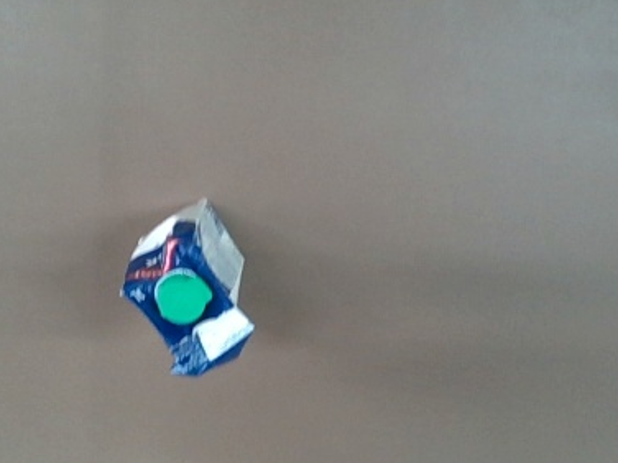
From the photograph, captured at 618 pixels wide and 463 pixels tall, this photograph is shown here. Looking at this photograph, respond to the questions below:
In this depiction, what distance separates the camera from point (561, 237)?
24.86 inches

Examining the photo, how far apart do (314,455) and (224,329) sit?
1.002 feet

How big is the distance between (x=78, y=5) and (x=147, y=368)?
1.099ft

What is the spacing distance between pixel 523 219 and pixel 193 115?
0.321 m

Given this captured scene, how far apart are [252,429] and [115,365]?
15.1 centimetres

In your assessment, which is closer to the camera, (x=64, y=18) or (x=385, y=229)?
(x=64, y=18)

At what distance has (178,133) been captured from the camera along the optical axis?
562 millimetres

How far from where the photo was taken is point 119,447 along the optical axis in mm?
612

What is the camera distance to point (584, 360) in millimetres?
661

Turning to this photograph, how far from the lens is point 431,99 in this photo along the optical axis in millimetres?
589

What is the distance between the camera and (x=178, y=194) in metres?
0.573

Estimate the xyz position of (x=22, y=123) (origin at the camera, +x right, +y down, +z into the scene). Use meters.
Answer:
(-0.253, -0.096, 0.541)

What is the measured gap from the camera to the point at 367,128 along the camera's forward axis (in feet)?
1.922

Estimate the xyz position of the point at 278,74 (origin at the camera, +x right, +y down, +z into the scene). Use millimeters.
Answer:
(-28, -136, 566)

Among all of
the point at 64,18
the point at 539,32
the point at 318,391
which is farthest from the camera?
the point at 318,391

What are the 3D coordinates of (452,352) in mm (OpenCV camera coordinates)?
(140, 120, 640)

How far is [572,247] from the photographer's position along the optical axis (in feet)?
2.085

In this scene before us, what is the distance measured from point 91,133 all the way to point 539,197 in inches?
16.33

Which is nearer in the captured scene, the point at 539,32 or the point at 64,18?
the point at 64,18

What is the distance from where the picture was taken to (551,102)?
605 mm

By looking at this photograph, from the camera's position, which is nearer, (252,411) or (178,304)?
(178,304)

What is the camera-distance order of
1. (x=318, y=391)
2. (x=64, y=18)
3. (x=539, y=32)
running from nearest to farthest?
1. (x=64, y=18)
2. (x=539, y=32)
3. (x=318, y=391)

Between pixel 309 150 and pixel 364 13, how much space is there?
123 millimetres
